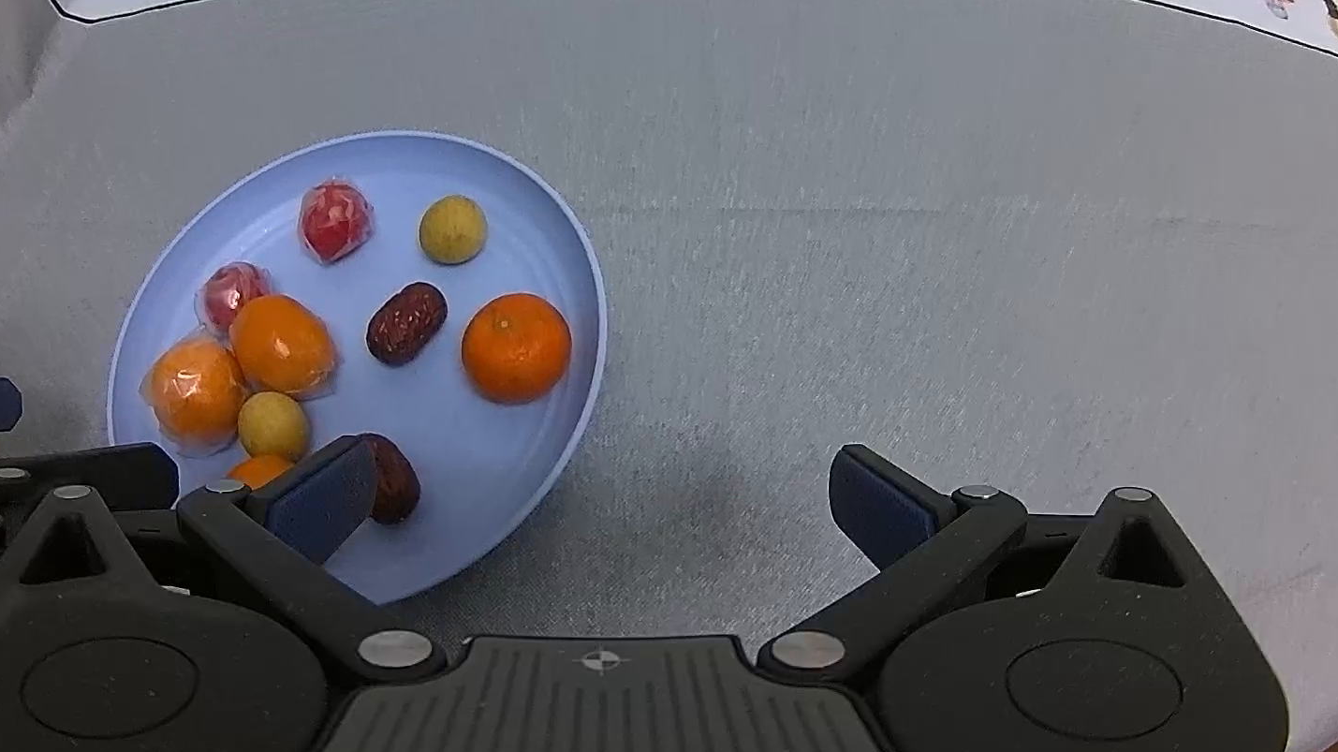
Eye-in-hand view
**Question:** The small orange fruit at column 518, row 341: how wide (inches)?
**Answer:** 1.5in

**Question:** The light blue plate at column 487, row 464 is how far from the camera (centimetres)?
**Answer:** 22.8cm

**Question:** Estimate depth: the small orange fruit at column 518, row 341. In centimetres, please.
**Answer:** 22.5cm

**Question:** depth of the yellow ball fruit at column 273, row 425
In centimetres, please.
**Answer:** 21.7cm

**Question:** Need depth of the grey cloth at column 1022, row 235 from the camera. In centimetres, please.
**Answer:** 26.6cm

